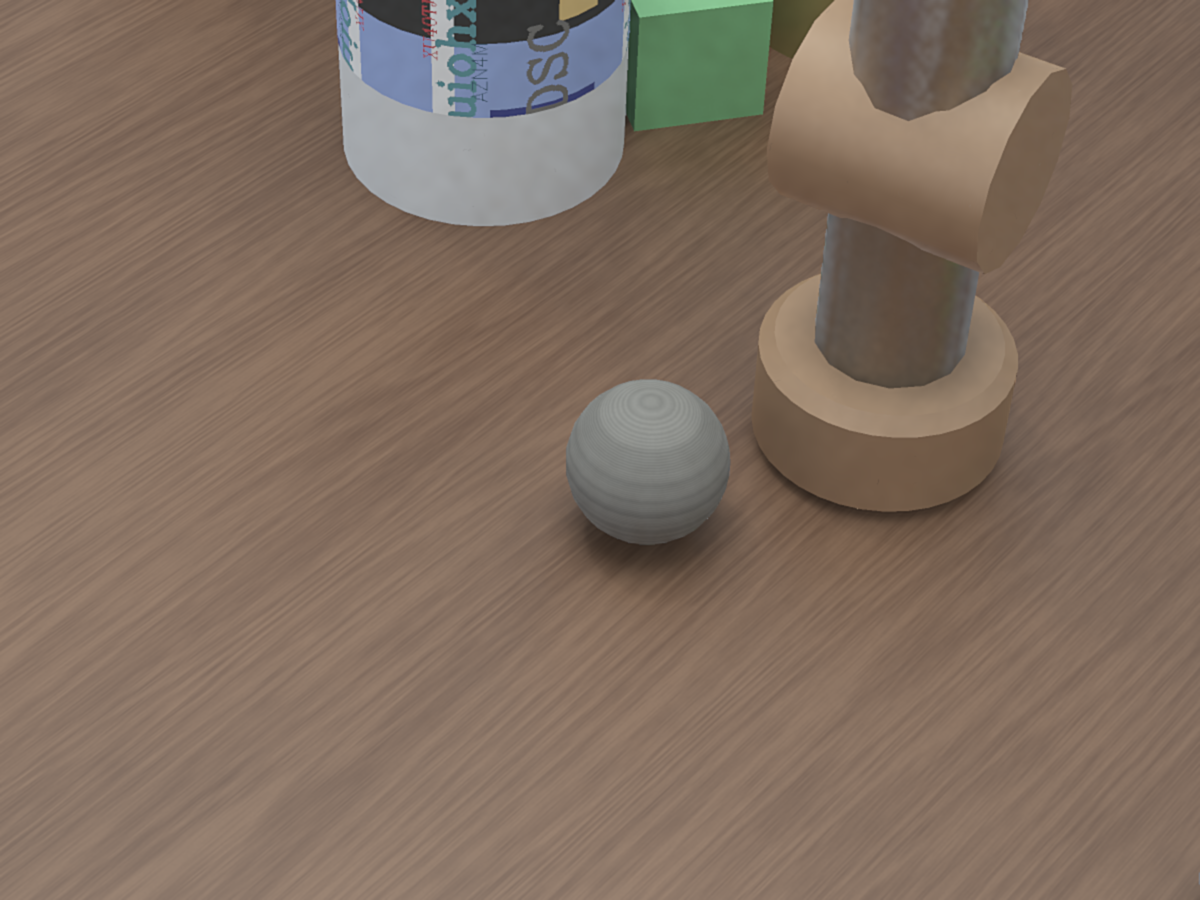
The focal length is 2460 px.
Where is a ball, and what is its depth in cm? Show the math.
Position in the image: (647, 461)
Edges: (622, 383), (673, 539)
Apparent size = sqrt((673 - 622)^2 + (539 - 383)^2) = 164 px
Actual size: about 4.2 cm
Distance from the camera = focal length * actual size / apparent size = 2460 * 4.2 / 164 = 63.0 cm
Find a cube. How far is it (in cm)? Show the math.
Position in the image: (696, 61)
Edges: (627, 65), (766, 65)
Apparent size = 766 - 627 = 139 px
Actual size: about 4.5 cm
Distance from the camera = focal length * actual size / apparent size = 2460 * 4.5 / 139 = 79.6 cm
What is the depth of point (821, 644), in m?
0.624
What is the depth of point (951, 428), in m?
0.638
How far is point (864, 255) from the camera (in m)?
0.618
